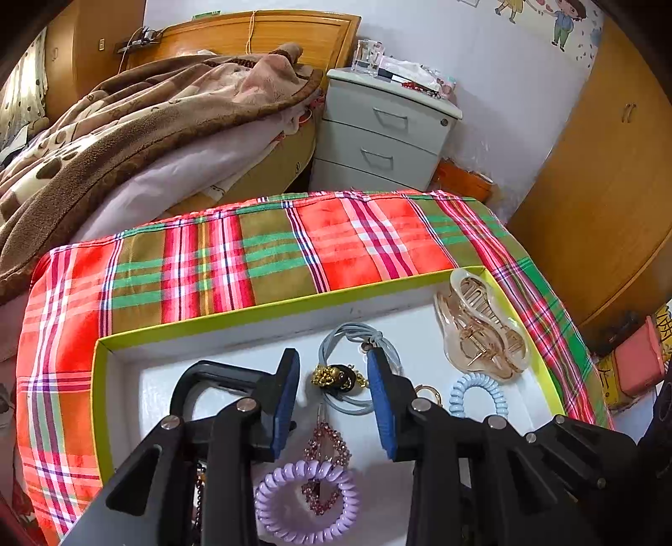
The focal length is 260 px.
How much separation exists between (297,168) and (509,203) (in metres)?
1.112

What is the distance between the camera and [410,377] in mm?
153

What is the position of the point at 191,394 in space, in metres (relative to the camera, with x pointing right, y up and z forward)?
(-0.079, -0.059, 0.121)

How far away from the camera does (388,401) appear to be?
82 mm

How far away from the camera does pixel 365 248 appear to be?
0.206 m

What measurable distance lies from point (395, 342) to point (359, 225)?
0.354 ft

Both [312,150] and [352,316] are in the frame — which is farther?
[312,150]

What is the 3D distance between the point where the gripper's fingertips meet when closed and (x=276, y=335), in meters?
0.037

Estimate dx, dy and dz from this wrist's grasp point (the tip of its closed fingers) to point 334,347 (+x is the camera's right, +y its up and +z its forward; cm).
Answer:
(0.1, -0.1, 2.6)

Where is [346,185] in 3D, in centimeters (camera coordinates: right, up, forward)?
(4.7, 34.7, 82.0)

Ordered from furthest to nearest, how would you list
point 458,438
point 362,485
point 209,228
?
point 209,228 > point 362,485 > point 458,438

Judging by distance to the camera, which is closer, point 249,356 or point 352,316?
point 249,356

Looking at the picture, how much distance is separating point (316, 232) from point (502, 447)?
7.66 inches

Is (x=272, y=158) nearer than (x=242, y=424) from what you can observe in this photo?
No

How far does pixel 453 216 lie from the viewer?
0.280m

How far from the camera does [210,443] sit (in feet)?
0.198

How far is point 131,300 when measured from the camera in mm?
140

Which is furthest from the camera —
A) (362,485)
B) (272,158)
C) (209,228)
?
(272,158)

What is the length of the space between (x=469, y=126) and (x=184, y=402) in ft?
4.347

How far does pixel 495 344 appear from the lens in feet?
0.459

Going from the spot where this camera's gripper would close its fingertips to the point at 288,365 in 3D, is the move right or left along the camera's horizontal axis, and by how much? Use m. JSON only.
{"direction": "left", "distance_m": 0.019}

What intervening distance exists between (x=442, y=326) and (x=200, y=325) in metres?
0.154

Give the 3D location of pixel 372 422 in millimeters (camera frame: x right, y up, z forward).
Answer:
(23, -76, 132)

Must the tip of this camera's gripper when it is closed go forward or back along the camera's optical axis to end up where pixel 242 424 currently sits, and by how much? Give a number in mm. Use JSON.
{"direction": "back", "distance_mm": 61}

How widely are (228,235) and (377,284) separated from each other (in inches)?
4.85

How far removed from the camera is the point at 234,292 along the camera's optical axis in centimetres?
16.3

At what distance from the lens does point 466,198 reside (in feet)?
1.064
